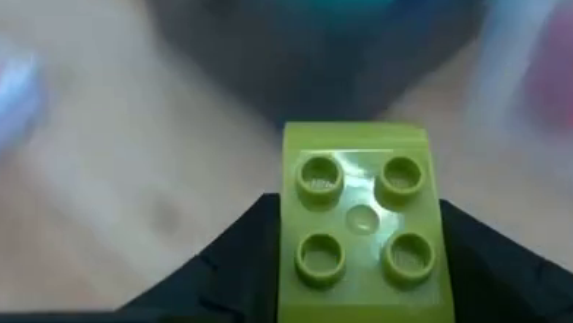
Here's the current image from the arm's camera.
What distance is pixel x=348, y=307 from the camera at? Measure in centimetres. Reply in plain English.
The estimated depth of pixel x=348, y=307 from the camera is 8.4 centimetres.
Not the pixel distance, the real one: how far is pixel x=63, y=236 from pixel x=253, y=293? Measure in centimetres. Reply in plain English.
Measured point to point, pixel x=63, y=236 and pixel x=253, y=293 are 11.9 centimetres apart.
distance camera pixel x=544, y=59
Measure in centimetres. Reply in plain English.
The range from the camera to pixel x=544, y=59 is 22.9 centimetres.
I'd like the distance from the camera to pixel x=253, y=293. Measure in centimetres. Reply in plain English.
Looking through the camera, pixel x=253, y=293 is about 6.9 centimetres away.
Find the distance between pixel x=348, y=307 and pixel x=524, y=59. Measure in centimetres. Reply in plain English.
From pixel x=348, y=307 to pixel x=524, y=59 it is 19.7 centimetres.
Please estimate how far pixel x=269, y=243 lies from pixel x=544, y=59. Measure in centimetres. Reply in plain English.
distance from pixel x=269, y=243 to pixel x=544, y=59 is roughly 20.8 centimetres
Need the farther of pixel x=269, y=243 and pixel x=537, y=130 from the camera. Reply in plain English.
Of pixel x=269, y=243 and pixel x=537, y=130, the one sitting further away is pixel x=537, y=130.
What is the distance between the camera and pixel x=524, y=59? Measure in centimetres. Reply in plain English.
The range from the camera to pixel x=524, y=59 is 22.9 centimetres.
